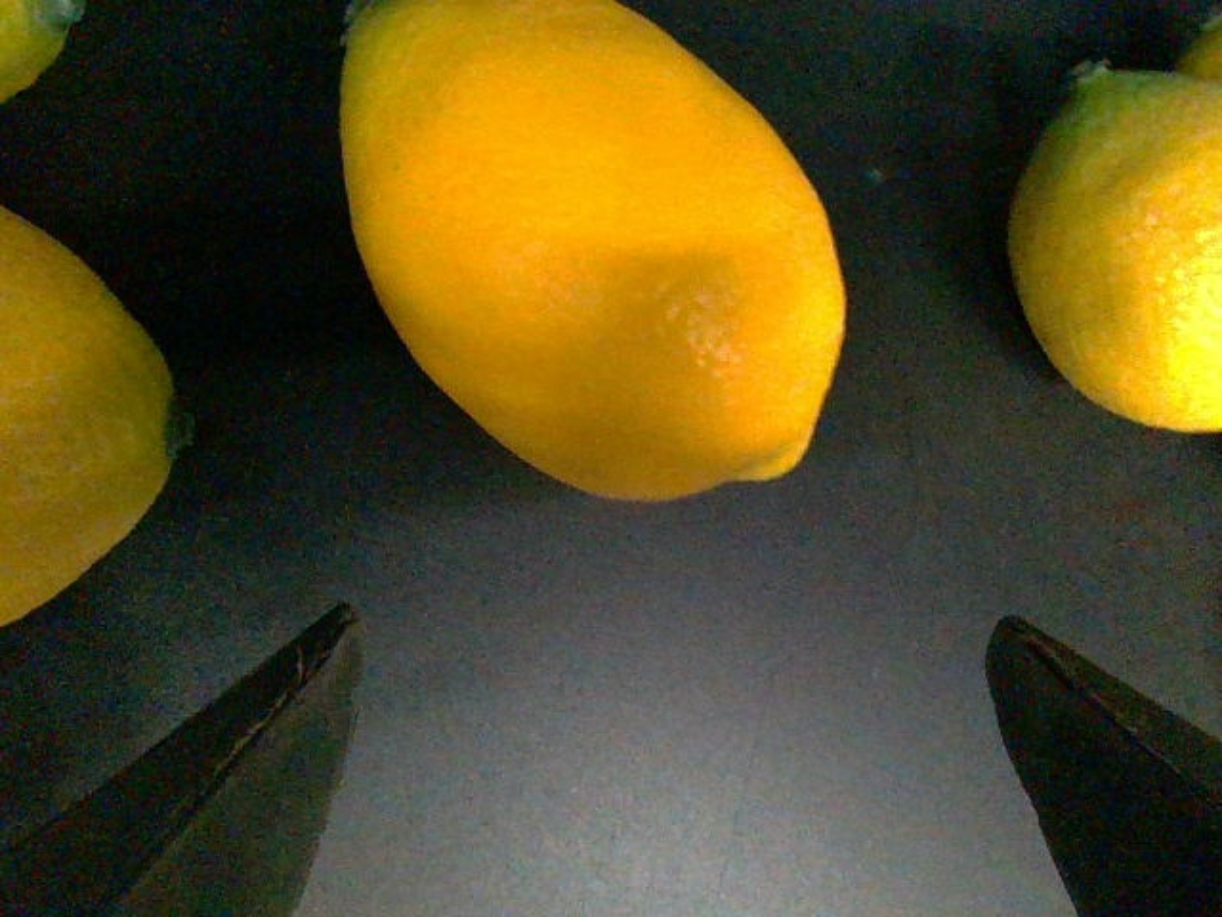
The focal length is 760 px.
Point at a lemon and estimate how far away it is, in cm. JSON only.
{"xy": [596, 243], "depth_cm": 9.2}
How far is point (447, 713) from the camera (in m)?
0.15
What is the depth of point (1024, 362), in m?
0.19
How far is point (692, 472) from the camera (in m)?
0.11
